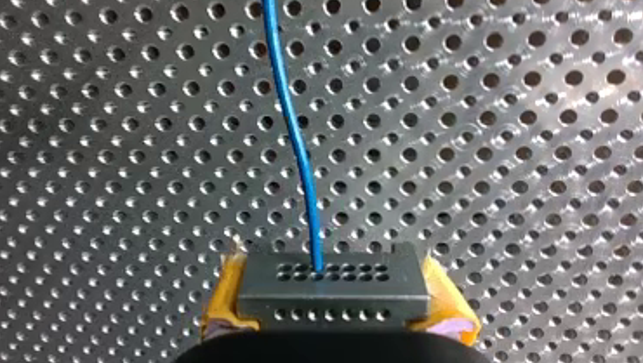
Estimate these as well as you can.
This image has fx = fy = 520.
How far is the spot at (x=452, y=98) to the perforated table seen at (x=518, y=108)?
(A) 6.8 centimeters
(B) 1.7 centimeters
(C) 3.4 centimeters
C
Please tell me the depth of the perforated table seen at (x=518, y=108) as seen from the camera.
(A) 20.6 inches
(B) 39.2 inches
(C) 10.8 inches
C
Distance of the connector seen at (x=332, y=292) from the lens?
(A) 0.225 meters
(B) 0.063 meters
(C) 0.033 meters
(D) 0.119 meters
D
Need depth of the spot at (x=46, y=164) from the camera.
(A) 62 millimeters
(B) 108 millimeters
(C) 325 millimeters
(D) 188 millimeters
C
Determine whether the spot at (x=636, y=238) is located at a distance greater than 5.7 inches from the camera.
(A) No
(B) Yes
B
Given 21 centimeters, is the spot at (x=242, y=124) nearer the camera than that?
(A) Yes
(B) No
B
